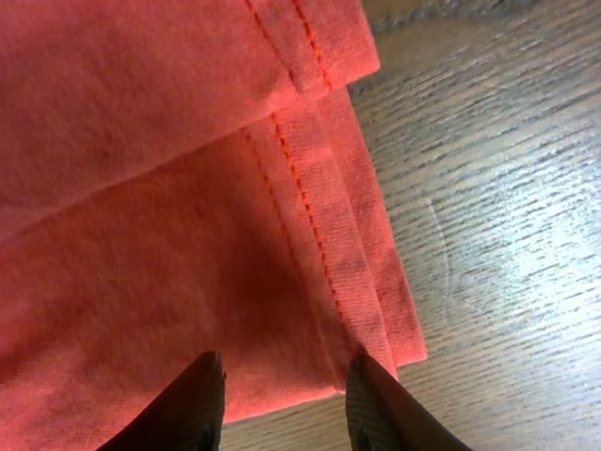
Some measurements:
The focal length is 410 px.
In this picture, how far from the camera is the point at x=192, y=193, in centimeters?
Approximately 9.6 centimeters

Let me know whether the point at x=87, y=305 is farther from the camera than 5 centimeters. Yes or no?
Yes

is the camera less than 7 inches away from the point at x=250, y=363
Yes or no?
Yes

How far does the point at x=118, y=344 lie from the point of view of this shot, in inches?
Approximately 4.4 inches

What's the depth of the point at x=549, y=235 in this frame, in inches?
Approximately 4.0 inches

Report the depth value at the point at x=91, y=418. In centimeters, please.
Approximately 12.1 centimeters

